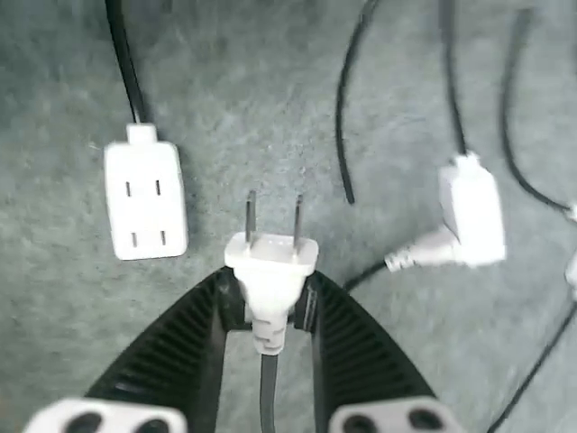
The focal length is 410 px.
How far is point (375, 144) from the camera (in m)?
0.203
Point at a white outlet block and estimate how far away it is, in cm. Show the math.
Position in the image: (145, 200)
Edges: (139, 125), (150, 257)
Apparent size = sqrt((150 - 139)^2 + (257 - 125)^2) = 132 px
Actual size ≈ 5.6 cm
Depth = focal length * actual size / apparent size = 410 * 5.6 / 132 = 17.4 cm
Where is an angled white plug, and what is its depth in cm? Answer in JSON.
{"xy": [431, 249], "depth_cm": 21.8}
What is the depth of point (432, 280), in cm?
24.0
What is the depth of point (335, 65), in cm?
18.6
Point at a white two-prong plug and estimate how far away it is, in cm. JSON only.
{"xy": [270, 260], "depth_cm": 12.6}
